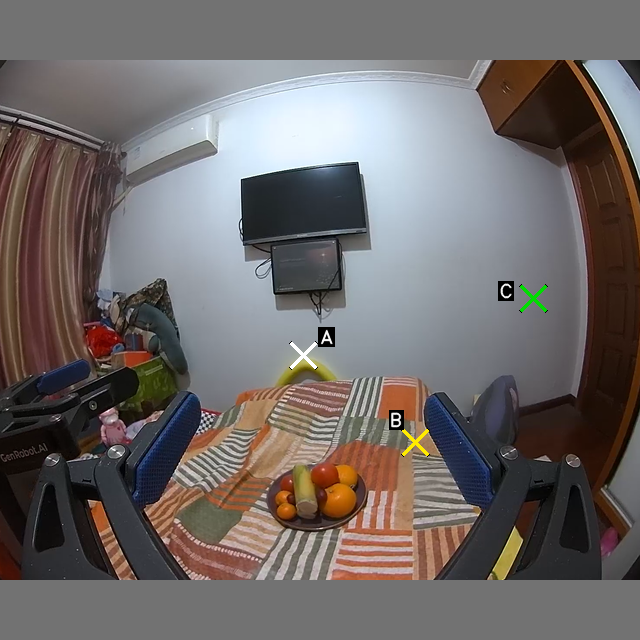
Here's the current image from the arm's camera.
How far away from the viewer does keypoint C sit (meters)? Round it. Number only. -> 1.3
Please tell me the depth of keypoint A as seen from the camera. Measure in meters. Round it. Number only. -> 1.6
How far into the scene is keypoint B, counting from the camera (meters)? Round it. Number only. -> 0.6
